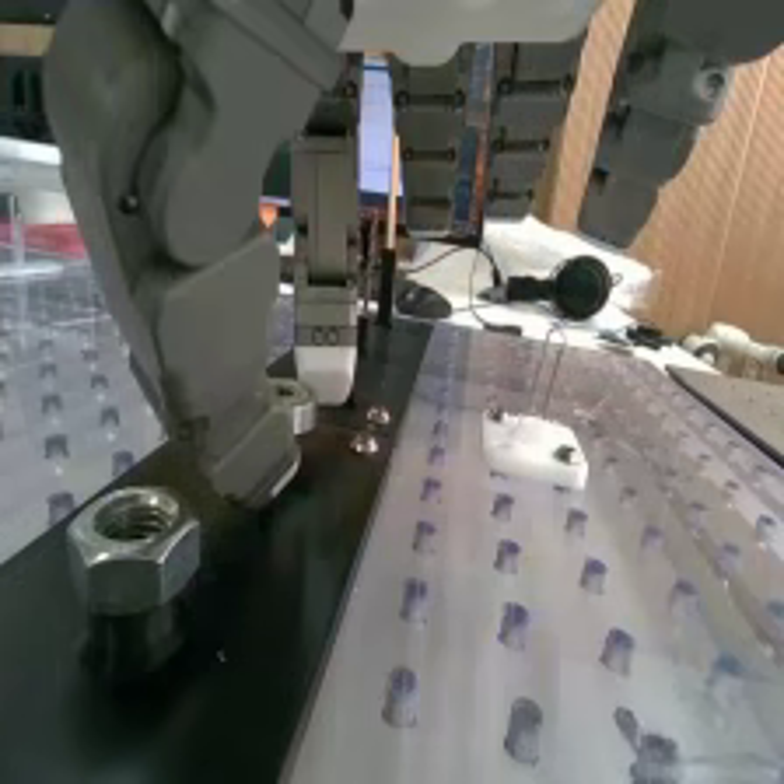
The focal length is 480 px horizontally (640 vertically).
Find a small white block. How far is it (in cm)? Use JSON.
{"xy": [533, 449], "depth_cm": 18.1}
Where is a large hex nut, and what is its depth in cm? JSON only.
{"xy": [138, 544], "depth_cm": 7.7}
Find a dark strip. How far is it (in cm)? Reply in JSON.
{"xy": [264, 596], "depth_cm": 10.1}
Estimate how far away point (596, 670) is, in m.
0.10
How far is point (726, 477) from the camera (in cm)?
20.5
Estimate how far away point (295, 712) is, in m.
0.08
